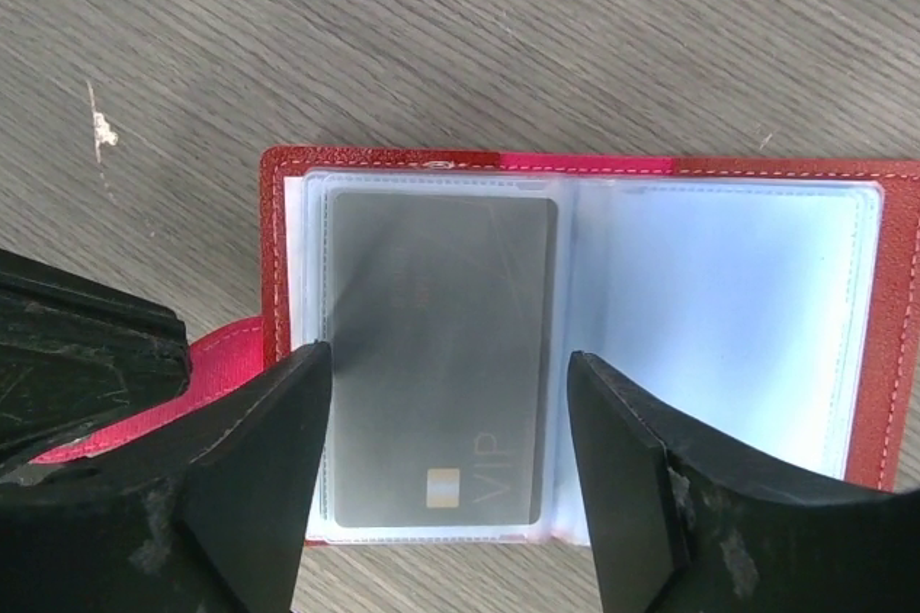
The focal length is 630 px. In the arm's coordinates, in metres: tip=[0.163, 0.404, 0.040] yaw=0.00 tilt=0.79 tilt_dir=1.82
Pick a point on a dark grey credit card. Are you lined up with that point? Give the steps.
Dark grey credit card: pixel (439, 337)
Spot straight below the gripper: (449, 359)
Offset right in the image ~ -0.002 m
Offset up in the image ~ 0.006 m
Image right, in the arm's axes = (cos(yaw), sin(yaw)) = (cos(0.00), sin(0.00)) = (1.000, 0.000)
Image up, in the arm's axes = (-sin(yaw), cos(yaw)) = (0.000, 1.000)
Move = offset right * image right + offset up * image up = -0.002 * (1.000, 0.000) + 0.006 * (0.000, 1.000) = (-0.002, 0.006) m
New position = tip + move = (0.163, 0.404) + (-0.002, 0.006) = (0.161, 0.410) m
Length of the move = sqrt((-0.002)**2 + 0.006**2) = 0.006 m
Lined up (within 0.02 m)? 0.006 < 0.02, so yes
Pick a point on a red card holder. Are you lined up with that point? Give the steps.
Red card holder: pixel (910, 308)
Spot straight below the gripper: (449, 359)
Offset right in the image ~ 0.109 m
Offset up in the image ~ 0.014 m
Image right, in the arm's axes = (cos(yaw), sin(yaw)) = (cos(0.00), sin(0.00)) = (1.000, 0.000)
Image up, in the arm's axes = (-sin(yaw), cos(yaw)) = (0.000, 1.000)
Move = offset right * image right + offset up * image up = 0.109 * (1.000, 0.000) + 0.014 * (0.000, 1.000) = (0.109, 0.014) m
New position = tip + move = (0.163, 0.404) + (0.109, 0.014) = (0.272, 0.418) m
Length of the move = sqrt(0.109**2 + 0.014**2) = 0.110 m
Lined up (within 0.02 m)? 0.110 >= 0.02, so no
